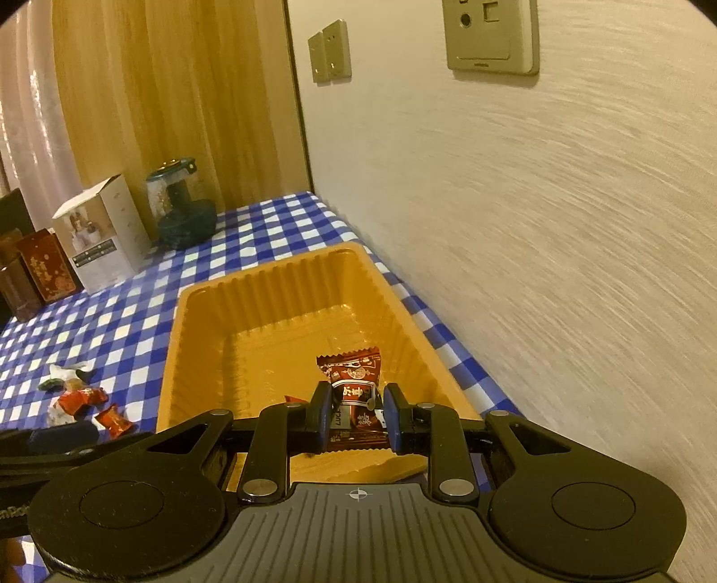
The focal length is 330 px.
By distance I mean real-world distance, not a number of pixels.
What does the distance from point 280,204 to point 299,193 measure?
0.227ft

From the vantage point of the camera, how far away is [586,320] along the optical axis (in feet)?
0.557

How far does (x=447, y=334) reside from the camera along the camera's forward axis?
13.37 inches

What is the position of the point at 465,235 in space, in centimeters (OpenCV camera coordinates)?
(9.3, -6.3, 26.8)

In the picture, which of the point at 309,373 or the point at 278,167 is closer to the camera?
the point at 309,373

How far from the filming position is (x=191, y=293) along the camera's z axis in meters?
0.340

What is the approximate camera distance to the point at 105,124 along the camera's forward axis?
461mm

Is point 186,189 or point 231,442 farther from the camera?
point 186,189

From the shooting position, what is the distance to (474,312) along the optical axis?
0.292 metres

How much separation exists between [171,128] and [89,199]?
226mm

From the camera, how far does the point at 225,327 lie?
1.208ft

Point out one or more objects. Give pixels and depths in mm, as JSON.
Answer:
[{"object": "dark red snack packet", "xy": [354, 388], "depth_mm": 142}]

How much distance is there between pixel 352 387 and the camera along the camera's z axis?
5.59 inches

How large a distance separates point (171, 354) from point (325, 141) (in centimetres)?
45.6

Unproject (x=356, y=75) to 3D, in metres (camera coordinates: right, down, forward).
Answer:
(0.002, -0.288, 0.341)

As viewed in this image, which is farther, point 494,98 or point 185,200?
point 185,200

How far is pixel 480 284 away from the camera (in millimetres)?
271

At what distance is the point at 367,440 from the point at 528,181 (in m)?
0.177
